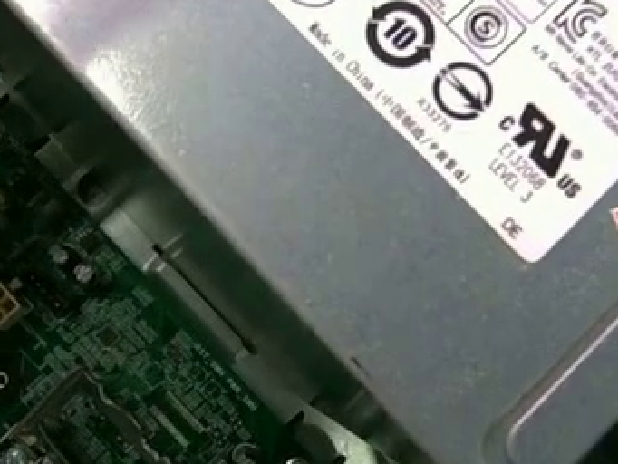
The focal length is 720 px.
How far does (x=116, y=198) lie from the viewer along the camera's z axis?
209 millimetres

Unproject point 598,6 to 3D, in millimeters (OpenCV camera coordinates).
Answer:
(29, -23, 76)

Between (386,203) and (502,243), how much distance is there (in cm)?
1.2

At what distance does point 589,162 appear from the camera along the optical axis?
73mm

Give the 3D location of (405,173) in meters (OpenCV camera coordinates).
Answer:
(0.009, -0.006, 0.071)

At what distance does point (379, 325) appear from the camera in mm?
68

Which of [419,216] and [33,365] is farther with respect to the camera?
[33,365]

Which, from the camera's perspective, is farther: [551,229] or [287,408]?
[287,408]

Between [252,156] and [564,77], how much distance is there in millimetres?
32

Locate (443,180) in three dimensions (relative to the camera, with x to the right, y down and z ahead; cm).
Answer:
(1.3, -0.5, 7.1)

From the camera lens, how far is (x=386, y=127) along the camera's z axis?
7.1 cm

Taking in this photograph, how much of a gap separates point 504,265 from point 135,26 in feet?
0.139

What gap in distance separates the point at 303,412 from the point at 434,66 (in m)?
0.157

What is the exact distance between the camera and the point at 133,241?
8.20 inches

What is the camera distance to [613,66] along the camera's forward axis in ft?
0.247

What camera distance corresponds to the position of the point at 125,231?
0.208 m

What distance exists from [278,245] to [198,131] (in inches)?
0.52

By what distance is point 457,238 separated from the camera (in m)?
0.070

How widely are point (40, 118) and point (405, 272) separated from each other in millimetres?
173

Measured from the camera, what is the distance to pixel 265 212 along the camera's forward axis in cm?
6.8
